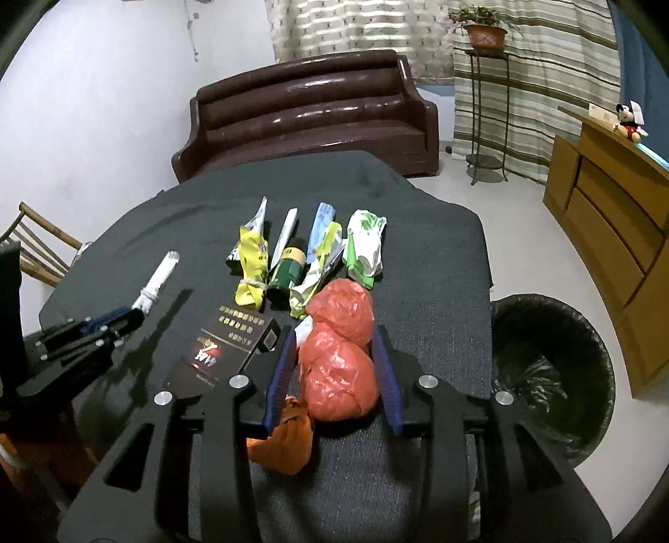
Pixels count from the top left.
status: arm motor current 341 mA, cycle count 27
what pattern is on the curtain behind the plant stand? it has horizontal stripes.
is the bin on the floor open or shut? open
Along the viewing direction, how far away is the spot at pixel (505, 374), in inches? 11.8 inches from the camera.
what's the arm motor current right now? the arm motor current is 341 mA.
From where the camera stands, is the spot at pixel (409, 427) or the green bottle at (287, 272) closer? That would be the spot at pixel (409, 427).
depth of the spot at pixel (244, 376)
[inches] It's roughly 3.0 inches from the lens.
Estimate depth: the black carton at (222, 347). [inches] The camera is 6.2 inches from the black carton at (222, 347).
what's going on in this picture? a robot gripper is reaching over a dark cloth-covered table with crumpled wrappers, plastic bags and a black box on it, in a room with a sofa and a wooden cabinet.
